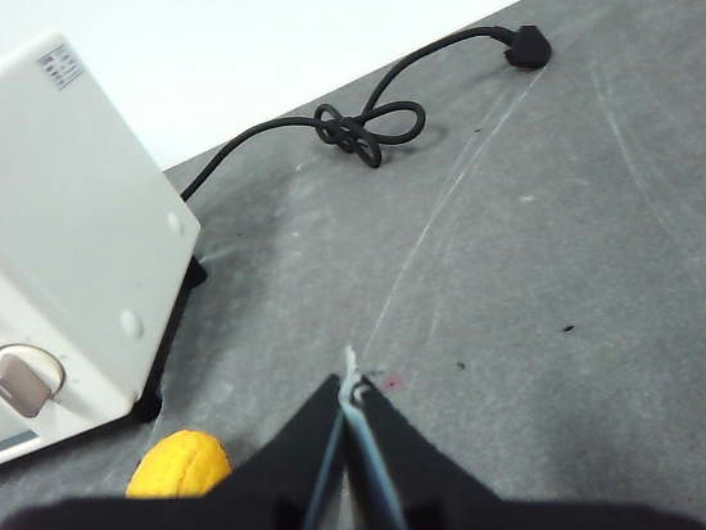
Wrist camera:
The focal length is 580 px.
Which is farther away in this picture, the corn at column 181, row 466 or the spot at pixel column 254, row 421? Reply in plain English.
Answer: The spot at pixel column 254, row 421 is further away.
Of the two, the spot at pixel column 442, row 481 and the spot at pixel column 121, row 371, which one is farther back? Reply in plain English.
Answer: Probably the spot at pixel column 121, row 371.
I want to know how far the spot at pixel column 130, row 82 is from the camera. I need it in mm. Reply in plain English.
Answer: I'd say 719 mm.
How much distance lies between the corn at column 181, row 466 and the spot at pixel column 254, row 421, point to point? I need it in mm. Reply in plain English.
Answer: Somewhere around 63 mm.
